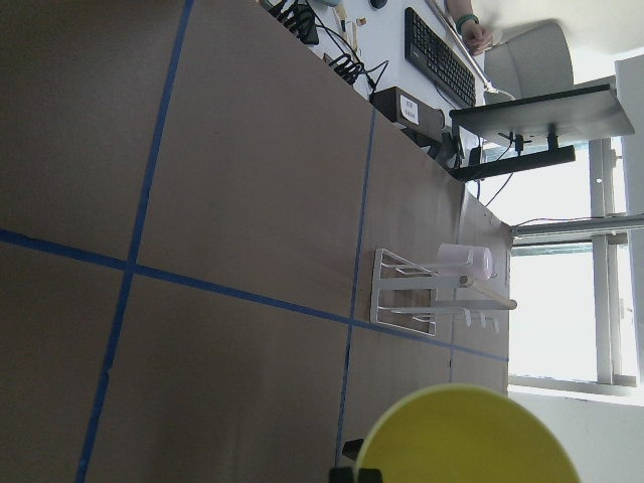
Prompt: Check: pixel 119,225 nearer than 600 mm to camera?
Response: Yes

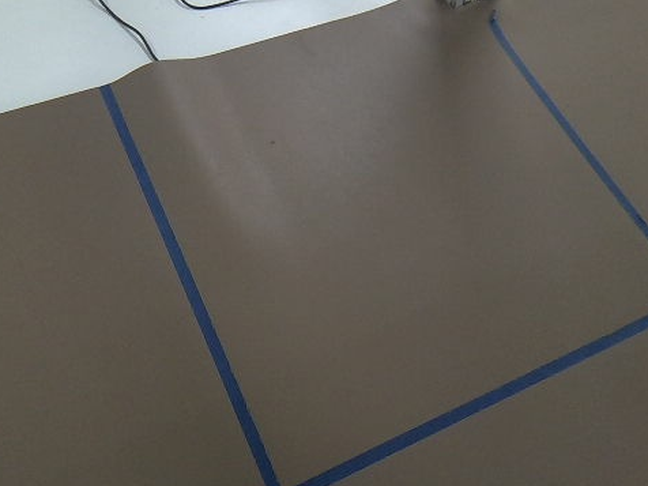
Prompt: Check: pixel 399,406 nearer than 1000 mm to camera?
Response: Yes

